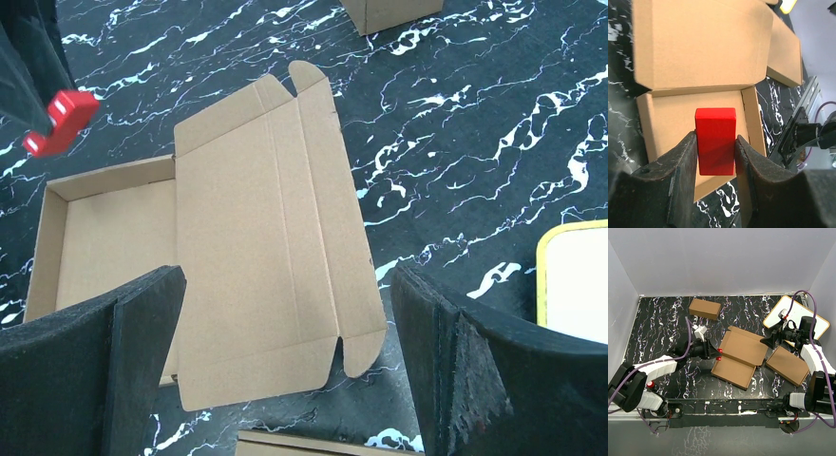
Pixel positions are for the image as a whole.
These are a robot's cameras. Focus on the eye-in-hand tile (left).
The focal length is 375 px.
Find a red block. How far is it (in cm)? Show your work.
Position in the image: (59, 121)
Opposite edges: (38, 156), (84, 91)
Size in pixels = sqrt((84 - 38)^2 + (156 - 91)^2) = 80 px
Real size: about 6.1 cm
Depth = focal length * real size / size in pixels = 375 * 6.1 / 80 = 28.6 cm
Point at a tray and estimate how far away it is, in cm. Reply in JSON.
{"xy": [579, 280], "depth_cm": 24.2}
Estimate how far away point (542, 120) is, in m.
0.342
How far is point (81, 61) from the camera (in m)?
0.479
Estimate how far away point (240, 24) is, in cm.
45.9
